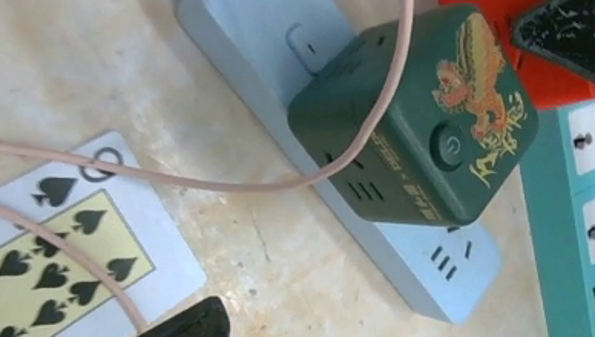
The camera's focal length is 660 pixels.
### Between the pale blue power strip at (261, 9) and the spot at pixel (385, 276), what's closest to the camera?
The pale blue power strip at (261, 9).

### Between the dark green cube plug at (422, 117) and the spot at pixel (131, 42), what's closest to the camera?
The dark green cube plug at (422, 117).

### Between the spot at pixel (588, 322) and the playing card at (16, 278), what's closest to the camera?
The playing card at (16, 278).

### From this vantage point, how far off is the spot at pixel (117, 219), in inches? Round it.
About 9 inches.

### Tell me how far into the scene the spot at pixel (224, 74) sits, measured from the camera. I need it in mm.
About 254 millimetres.

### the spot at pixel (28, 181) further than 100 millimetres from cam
Yes.

